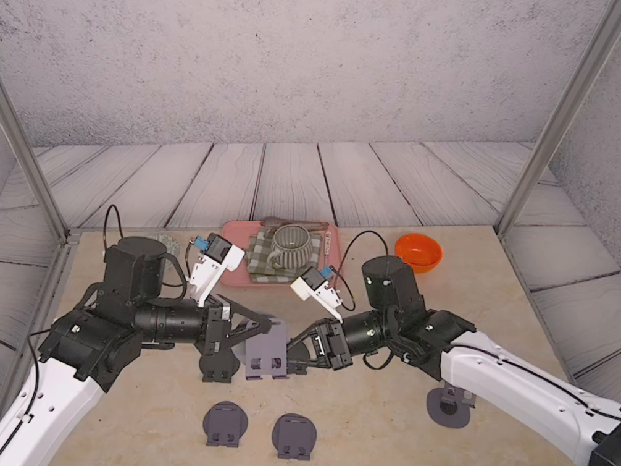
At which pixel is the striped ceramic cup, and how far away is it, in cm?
(292, 251), 108.1 cm
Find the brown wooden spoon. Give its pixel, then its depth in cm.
(273, 221), 124.0 cm
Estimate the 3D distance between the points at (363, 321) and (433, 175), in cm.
64.2
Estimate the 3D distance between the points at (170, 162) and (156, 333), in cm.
65.3
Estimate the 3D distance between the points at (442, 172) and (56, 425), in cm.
102.6
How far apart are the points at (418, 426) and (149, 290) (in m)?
0.64
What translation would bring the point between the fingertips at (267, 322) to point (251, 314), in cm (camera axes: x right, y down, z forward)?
-2.2, -1.4, -1.8
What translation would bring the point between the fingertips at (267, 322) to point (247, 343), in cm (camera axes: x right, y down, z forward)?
-2.7, 2.8, -0.4
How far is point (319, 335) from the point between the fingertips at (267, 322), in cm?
8.2
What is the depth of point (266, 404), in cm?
92.5
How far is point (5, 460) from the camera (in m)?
0.42
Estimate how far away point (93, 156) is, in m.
1.11
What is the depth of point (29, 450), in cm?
42.0
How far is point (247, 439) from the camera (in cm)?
88.0
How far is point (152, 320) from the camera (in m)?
0.56
